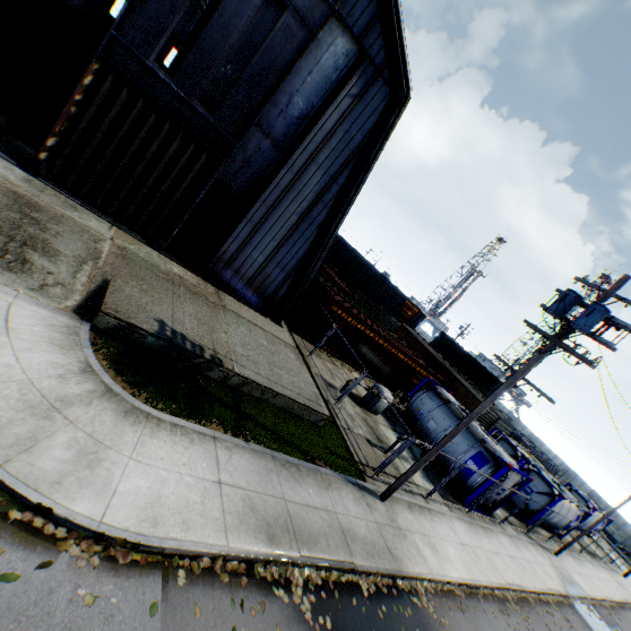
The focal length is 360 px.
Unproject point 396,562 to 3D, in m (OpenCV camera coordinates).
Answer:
(2.22, 6.82, 9.72)

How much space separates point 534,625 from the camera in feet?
42.3

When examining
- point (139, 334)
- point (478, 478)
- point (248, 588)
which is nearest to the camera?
point (248, 588)

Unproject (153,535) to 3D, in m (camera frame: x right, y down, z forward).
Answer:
(-2.62, 3.56, 5.71)

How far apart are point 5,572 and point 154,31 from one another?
13734 mm

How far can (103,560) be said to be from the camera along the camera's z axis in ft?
16.8

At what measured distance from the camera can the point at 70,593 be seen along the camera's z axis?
4.58 meters

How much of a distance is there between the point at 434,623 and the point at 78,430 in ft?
32.2

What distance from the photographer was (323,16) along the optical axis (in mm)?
12506

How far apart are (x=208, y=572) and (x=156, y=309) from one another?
704 cm

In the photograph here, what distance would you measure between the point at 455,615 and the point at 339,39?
18.8 metres

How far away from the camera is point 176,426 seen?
805cm

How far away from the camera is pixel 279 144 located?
46.3ft

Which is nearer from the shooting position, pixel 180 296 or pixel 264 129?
pixel 180 296

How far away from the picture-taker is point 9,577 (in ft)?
14.1

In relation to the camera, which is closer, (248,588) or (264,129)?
(248,588)

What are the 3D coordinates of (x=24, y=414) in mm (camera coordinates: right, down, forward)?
(-4754, 1627, 5864)

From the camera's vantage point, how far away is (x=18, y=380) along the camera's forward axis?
6286 millimetres

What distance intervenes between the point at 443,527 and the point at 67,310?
14.6 metres

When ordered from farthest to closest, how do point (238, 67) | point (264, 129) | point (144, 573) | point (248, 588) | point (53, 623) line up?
point (264, 129)
point (238, 67)
point (248, 588)
point (144, 573)
point (53, 623)

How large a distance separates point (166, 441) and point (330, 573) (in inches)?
185

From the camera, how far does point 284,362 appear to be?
47.1 feet

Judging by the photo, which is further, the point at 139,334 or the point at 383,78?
the point at 383,78
